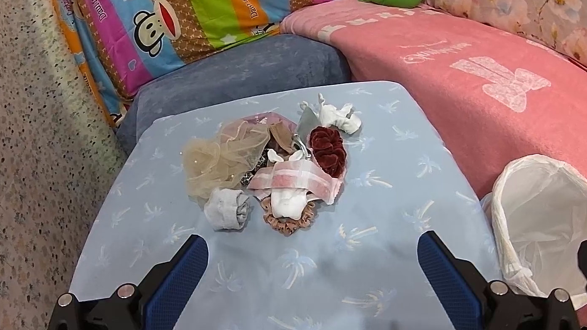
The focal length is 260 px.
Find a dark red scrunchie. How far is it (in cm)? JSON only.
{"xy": [327, 150], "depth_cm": 35.2}
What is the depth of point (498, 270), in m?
0.229
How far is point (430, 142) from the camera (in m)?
0.408
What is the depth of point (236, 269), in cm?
28.9
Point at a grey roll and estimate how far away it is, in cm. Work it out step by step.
Pixel: (229, 209)
Edge pixels: (227, 188), (227, 231)
Size in pixels = 231 - 188 = 43 px
Actual size ≈ 5.7 cm
Depth = focal length · actual size / size in pixels = 260 · 5.7 / 43 = 34.5 cm
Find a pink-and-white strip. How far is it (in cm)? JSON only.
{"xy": [295, 180], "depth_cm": 31.5}
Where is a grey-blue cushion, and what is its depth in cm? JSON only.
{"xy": [240, 70], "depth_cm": 78.8}
